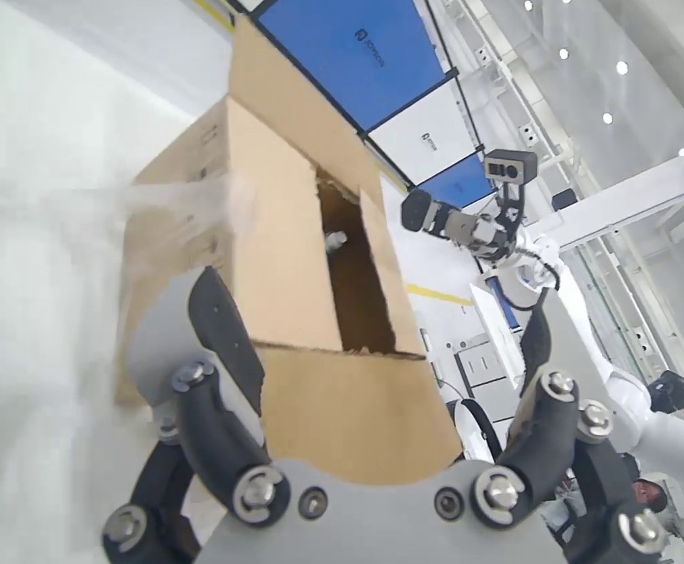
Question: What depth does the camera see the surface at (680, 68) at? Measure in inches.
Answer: 200.2in

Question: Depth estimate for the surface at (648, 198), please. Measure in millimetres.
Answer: 5435mm

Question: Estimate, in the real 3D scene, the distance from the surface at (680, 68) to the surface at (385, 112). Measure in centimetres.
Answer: 711.3cm

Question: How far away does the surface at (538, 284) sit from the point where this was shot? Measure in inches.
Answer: 19.5in

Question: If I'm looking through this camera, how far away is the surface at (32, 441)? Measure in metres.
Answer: 0.236m

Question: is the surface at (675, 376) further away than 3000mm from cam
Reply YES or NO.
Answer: NO

